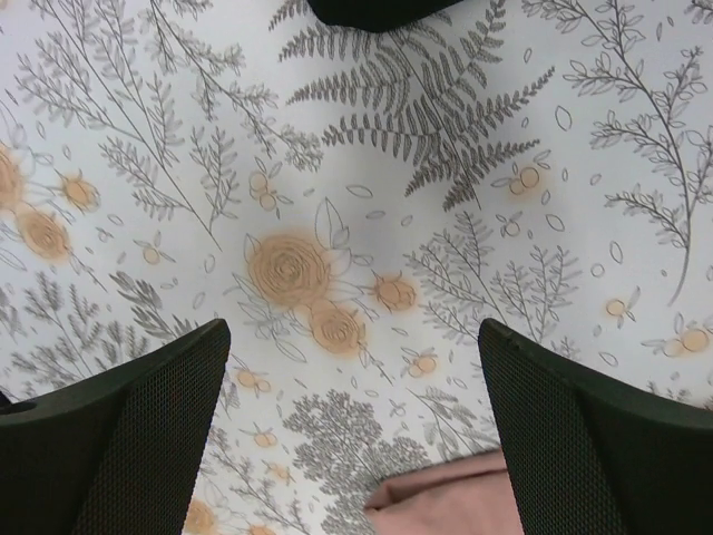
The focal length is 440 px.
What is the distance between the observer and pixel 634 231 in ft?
0.637

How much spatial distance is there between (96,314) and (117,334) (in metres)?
0.017

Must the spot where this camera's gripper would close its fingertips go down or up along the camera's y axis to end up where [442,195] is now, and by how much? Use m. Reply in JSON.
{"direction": "up", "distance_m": 0.054}

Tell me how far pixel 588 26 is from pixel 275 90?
5.07 inches

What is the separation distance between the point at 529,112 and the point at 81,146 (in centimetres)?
21.3

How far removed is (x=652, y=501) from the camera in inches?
2.46

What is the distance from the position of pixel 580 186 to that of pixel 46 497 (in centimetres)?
20.4

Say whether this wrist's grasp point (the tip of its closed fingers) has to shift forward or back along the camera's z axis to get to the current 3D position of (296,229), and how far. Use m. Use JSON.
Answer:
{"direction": "forward", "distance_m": 0.068}

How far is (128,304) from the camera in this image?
0.252 metres

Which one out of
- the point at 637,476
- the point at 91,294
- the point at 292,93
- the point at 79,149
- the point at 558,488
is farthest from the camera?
the point at 91,294

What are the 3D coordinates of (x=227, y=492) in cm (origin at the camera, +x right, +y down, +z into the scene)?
(-9.0, 15.3, 30.4)

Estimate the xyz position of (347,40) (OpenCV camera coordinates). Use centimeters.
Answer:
(-0.4, -9.6, 18.1)

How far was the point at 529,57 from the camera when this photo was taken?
0.174 meters

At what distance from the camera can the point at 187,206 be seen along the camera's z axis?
0.221 metres

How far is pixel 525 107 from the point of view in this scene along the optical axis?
0.594 ft

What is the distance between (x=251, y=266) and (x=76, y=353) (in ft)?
0.458

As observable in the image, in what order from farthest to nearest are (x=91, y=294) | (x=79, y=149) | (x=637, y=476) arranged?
(x=91, y=294) → (x=79, y=149) → (x=637, y=476)

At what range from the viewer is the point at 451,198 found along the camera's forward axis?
0.658 ft

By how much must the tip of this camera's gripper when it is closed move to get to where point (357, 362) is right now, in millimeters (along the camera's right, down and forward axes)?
(1, 31, 95)

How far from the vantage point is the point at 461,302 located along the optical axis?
22.0 centimetres

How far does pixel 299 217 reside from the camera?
0.215 m

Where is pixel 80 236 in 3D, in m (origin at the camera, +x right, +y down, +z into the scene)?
(-0.152, -0.020, 0.238)

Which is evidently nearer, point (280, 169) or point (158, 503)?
point (158, 503)

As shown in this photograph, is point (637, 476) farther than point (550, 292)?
No

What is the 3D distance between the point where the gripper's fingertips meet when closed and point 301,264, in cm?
8.4

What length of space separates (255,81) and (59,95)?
99 millimetres

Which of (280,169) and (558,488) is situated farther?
(280,169)
